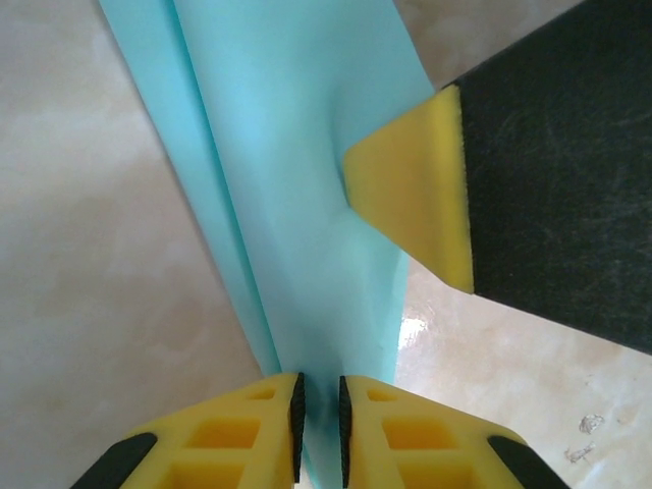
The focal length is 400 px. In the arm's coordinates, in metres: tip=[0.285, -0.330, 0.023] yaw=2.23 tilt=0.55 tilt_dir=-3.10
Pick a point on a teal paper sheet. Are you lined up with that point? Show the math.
Teal paper sheet: at (272, 86)
Spot straight below the gripper: (312, 383)
Gap right in the image ≈ -0.011 m
Gap up in the image ≈ 0.072 m
Image right, in the arm's axes = (cos(yaw), sin(yaw)) = (cos(2.23), sin(2.23)) = (-0.612, 0.790)
Image up, in the arm's axes = (-sin(yaw), cos(yaw)) = (-0.790, -0.612)
Move = gap right × image right + gap up × image up = -0.011 × (-0.612, 0.790) + 0.072 × (-0.790, -0.612) = (-0.050, -0.053) m
New position = tip + move = (0.285, -0.330) + (-0.050, -0.053) = (0.235, -0.383) m
Length of the move = √((-0.050)² + (-0.053)²) = 0.073 m
Lined up (within 0.02 m)? 0.073 ≥ 0.02, so no
